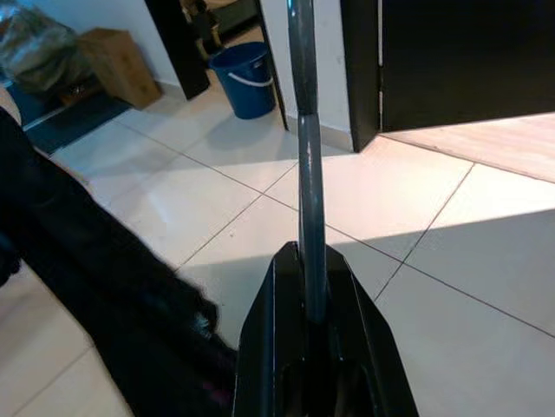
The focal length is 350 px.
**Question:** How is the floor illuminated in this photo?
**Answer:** The floor is unevenly lit, with a bright patch of light near the doorway and shadow across the nearer tiles.

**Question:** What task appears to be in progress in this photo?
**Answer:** The gripper appears to be holding or manipulating a long rod above a tiled floor.

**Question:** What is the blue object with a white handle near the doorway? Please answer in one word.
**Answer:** Bucket

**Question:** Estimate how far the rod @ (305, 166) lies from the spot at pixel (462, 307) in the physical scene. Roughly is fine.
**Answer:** 34in.

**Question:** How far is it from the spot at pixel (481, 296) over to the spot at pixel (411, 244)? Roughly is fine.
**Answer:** 8in.

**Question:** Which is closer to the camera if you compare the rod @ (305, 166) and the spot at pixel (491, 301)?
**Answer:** The rod @ (305, 166).

